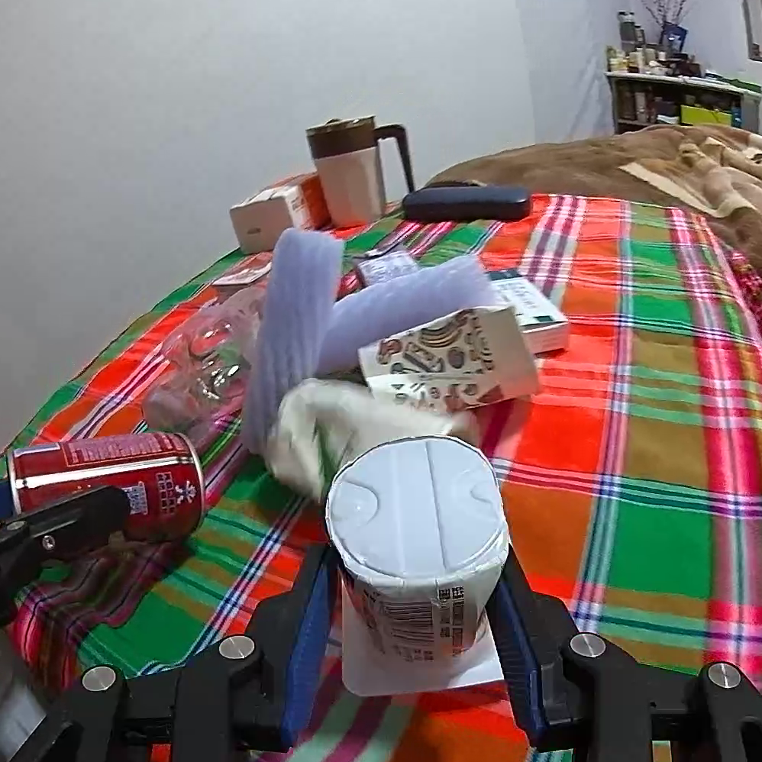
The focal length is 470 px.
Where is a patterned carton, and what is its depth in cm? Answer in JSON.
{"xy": [453, 363], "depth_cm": 21.6}
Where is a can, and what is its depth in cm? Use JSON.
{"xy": [110, 479], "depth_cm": 16.1}
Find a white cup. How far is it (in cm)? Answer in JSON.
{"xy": [415, 531], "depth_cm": 10.7}
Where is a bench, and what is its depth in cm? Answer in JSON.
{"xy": [645, 485], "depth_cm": 19.0}
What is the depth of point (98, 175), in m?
0.756
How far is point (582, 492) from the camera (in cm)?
19.5
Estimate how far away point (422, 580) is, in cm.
9.8
